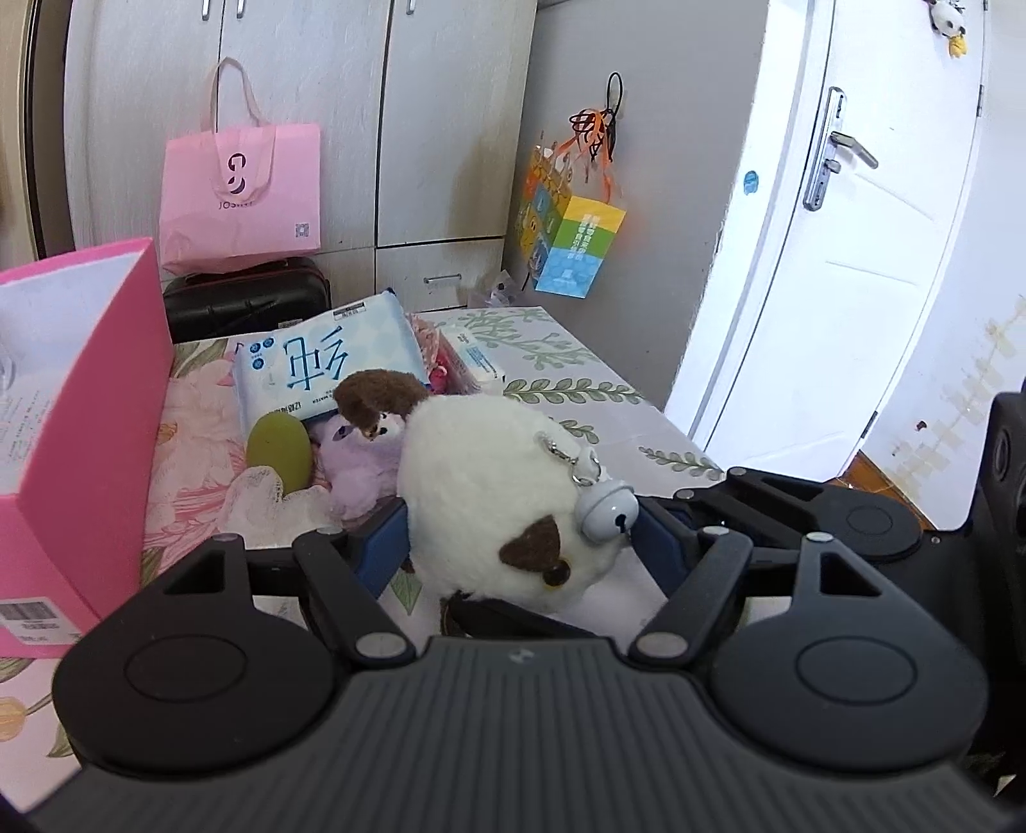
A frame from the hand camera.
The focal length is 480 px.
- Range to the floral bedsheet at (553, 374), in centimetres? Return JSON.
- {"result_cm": 40.3}
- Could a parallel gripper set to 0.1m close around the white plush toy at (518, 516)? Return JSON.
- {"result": true}
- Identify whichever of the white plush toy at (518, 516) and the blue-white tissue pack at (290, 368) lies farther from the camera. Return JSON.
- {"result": "blue-white tissue pack"}
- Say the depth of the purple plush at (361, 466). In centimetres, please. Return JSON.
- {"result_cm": 23.2}
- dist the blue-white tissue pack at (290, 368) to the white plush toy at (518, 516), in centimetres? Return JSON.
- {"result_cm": 20.4}
